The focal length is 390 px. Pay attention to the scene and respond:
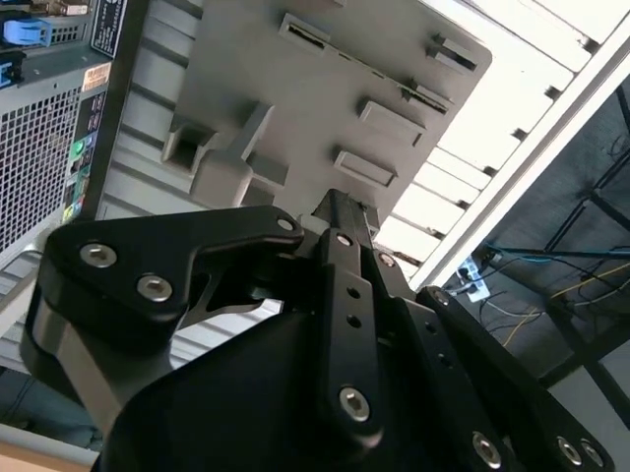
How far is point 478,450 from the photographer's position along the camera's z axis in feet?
0.216

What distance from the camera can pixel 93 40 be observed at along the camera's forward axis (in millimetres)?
295

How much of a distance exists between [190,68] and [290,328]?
0.964 feet

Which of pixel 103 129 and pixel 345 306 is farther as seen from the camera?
pixel 103 129

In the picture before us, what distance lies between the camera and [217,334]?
0.485 meters

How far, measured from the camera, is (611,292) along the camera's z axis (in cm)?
140.5

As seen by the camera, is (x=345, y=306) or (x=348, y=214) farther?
(x=348, y=214)

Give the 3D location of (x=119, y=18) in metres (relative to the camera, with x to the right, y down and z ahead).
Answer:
(-0.145, -0.160, 0.288)

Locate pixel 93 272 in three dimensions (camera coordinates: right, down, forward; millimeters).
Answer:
(-40, 7, 71)

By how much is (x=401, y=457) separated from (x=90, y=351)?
5.8 cm

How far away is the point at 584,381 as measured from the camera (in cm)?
152.8

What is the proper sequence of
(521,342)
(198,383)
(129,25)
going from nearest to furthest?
(198,383) → (129,25) → (521,342)

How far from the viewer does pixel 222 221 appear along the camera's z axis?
0.340ft

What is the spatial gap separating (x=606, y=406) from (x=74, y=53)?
184.5 centimetres

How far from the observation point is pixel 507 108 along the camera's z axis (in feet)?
1.083

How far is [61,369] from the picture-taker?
0.082 metres

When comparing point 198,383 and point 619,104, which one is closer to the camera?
point 198,383

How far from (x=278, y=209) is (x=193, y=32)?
0.254m

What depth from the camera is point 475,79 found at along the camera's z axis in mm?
312

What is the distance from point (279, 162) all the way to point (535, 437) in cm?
30.3

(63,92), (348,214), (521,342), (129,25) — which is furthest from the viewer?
(521,342)

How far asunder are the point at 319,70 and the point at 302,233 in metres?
0.234

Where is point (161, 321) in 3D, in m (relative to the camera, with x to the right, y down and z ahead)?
(-0.027, 0.016, 0.070)
